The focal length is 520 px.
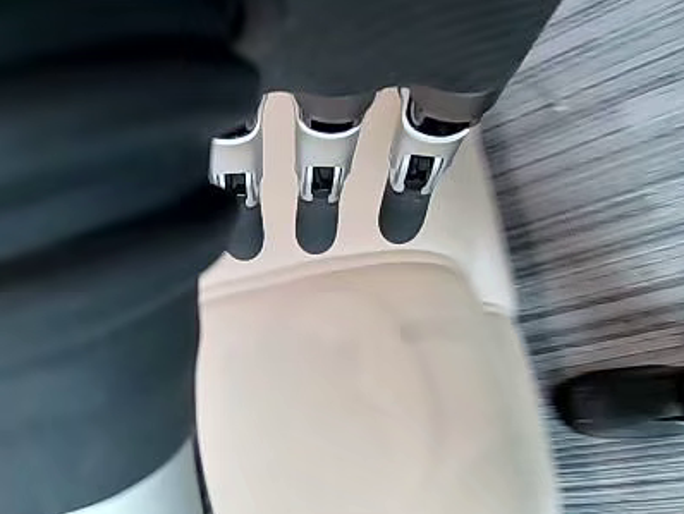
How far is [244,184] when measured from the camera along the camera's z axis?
0.460 ft

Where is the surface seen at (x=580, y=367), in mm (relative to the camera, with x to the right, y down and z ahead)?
(248, 117, 577)

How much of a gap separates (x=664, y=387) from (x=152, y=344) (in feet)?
1.92

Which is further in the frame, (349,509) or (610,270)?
(610,270)

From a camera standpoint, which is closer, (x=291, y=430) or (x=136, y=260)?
(x=136, y=260)

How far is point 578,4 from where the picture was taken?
0.64m

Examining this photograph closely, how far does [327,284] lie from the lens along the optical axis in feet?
0.94

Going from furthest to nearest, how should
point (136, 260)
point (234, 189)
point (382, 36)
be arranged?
1. point (234, 189)
2. point (382, 36)
3. point (136, 260)

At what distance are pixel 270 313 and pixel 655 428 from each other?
0.45m

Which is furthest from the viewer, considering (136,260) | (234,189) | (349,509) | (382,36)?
(349,509)

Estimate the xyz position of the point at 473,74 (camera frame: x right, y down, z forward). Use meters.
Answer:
(0.022, -0.030, 0.092)

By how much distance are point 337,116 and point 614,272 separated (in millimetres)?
530

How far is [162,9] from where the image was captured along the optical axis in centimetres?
5.2

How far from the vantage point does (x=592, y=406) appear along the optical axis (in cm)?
55.6

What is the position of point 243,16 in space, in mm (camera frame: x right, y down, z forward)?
(-12, -29, 63)

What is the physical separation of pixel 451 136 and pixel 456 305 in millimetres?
205

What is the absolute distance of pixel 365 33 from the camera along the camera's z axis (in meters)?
0.08

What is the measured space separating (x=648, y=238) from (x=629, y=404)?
0.17 meters

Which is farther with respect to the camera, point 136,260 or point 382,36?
point 382,36

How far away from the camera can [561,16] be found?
650 mm

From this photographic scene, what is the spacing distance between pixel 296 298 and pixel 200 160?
0.22m

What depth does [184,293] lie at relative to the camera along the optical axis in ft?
0.22

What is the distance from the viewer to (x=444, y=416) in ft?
0.94
